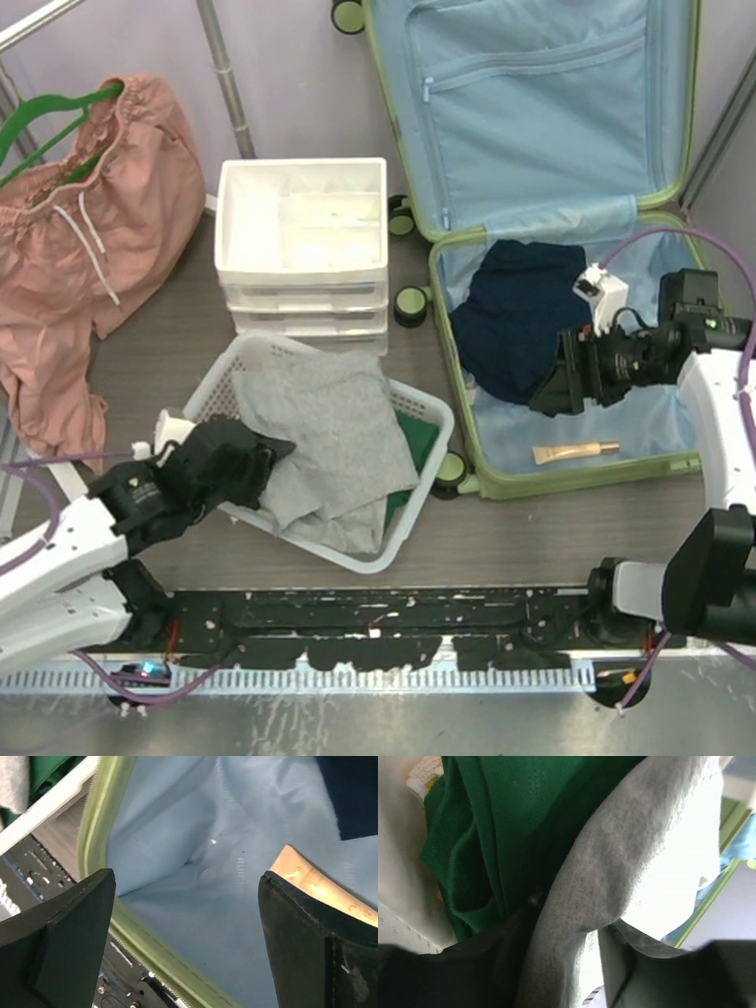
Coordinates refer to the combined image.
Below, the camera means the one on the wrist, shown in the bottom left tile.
What is the forward (approach-axis) distance from the jaw tips to the beige tube at pixel x=324, y=890? Round it. Don't use digits.

five centimetres

Give the lateral move that would center the gripper on the beige tube at pixel x=324, y=890. Round it. Don't use digits.

right by eleven centimetres

